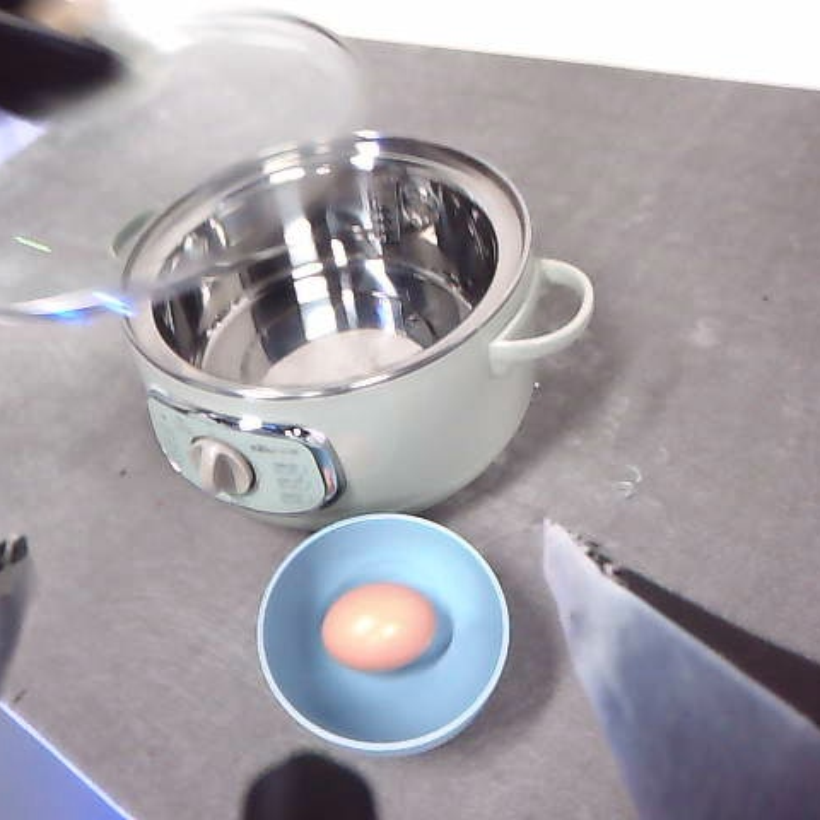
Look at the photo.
Fill the blank with right or left so the sentence is correct for the camera view: 'The gripper is not to the ___ of the sage-green steamer.' -> Right
If the plate at pixel (284, 656) were pushed to the left in the image, would it end up nearer the photo's centre? -> No
To slide the plate at pixel (284, 656) toward the centre of the photo, which side of it should you push on, left or right? -> Left
In standard image coordinates, where y grows downward, which of the egg at pixel (381, 627) or the sage-green steamer has the larger y value? -> The egg
Once the picture is rotated 180 degrees, which would have the larger top-origin y pixel value, the sage-green steamer or the egg at pixel (381, 627)? -> The sage-green steamer
To extend this photo's scene beyond the sage-green steamer, continuing away from the gripper, should I add canvas on the left or right edge? -> Right
